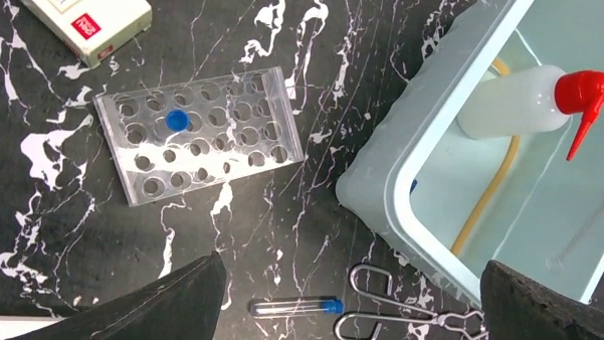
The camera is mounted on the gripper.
Q: For the red cap seen at 584,90 to have a smaller x coordinate than the small blue cap seen at 176,118, which way must the x-axis increase across the image: left or right?
A: left
Q: In a horizontally flipped copy of this photo, which side of the small blue cap seen at 176,118 would the red cap seen at 584,90 be on: left or right?
A: left
